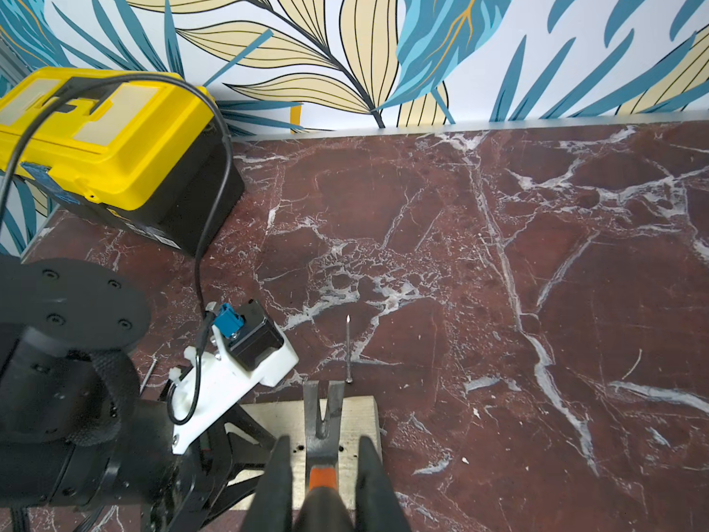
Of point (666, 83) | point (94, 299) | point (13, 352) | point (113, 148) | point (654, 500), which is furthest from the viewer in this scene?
point (666, 83)

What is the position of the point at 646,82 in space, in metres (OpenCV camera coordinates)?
(0.371, -0.219, 0.458)

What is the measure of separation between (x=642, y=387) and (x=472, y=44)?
1.333 ft

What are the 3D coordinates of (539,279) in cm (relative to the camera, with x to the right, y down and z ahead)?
(19.7, 1.4, 37.3)

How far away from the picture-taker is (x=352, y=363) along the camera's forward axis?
0.355 m

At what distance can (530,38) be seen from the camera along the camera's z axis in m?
0.435

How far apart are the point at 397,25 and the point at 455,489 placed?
1.638 ft

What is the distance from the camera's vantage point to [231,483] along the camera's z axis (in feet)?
0.806

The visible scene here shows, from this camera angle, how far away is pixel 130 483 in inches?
6.92

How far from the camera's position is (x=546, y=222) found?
0.406 m

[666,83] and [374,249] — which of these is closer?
[374,249]

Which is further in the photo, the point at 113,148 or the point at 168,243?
the point at 168,243

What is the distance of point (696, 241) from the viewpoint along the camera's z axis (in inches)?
14.58

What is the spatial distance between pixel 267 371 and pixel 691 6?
564mm

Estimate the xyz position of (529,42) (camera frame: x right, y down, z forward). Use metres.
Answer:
(0.218, -0.264, 0.437)

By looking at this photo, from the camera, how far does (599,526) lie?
27.0 centimetres

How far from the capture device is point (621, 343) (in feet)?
1.089

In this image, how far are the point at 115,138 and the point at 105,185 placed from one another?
48 millimetres

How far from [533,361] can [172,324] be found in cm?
42.2

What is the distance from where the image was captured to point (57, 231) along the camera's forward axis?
0.545 metres

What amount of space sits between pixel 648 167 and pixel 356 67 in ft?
1.269

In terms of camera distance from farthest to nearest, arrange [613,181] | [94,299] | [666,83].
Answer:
1. [666,83]
2. [613,181]
3. [94,299]

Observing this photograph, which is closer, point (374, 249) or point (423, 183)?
point (374, 249)
